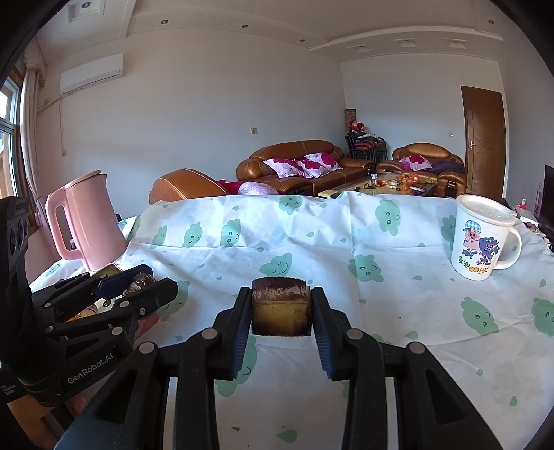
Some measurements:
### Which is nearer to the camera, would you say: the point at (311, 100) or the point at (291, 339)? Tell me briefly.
The closer one is the point at (291, 339).

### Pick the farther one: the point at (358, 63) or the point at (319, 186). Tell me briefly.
The point at (358, 63) is the farther one.

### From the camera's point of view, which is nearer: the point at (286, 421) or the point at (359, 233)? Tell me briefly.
The nearer one is the point at (286, 421).

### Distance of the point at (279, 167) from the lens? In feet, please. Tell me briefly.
About 8.1 feet.

